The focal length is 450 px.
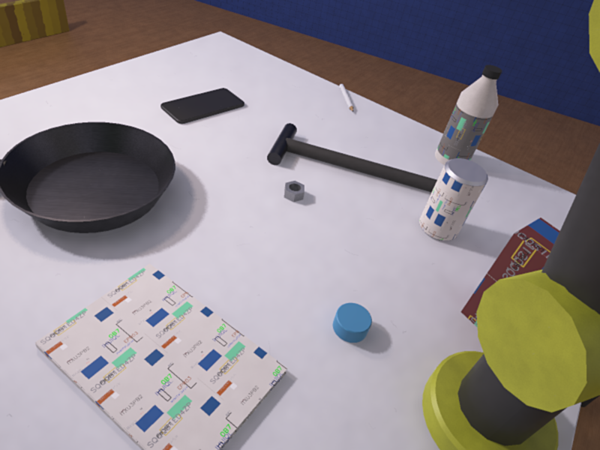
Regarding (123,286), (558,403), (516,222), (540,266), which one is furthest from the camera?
(516,222)

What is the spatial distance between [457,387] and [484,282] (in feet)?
0.475

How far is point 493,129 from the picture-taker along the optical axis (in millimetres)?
2624

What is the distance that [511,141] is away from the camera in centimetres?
255.1

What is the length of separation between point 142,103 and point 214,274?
46.2cm

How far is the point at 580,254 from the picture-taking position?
0.327 metres

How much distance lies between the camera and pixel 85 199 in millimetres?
664

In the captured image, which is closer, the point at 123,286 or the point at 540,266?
the point at 540,266

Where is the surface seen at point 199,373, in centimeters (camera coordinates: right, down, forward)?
(-10.9, 16.3, 48.9)

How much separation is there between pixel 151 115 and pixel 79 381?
21.59 inches

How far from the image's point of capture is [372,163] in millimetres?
812

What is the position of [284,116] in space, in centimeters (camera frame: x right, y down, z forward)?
(-3.2, -22.6, 93.4)

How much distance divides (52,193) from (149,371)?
0.340 metres

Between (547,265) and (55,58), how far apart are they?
273.2 cm

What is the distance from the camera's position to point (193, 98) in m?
0.914

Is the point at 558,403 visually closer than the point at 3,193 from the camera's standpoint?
Yes

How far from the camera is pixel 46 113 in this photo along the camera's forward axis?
31.95 inches

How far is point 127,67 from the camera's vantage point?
3.218ft

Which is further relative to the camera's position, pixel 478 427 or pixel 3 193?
pixel 3 193

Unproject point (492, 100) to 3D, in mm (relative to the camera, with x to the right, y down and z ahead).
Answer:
(343, -221, 798)

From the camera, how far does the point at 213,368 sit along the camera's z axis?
19.53 inches

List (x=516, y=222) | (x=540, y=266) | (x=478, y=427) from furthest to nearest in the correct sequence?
(x=516, y=222), (x=540, y=266), (x=478, y=427)

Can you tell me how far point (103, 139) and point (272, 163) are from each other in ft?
0.941
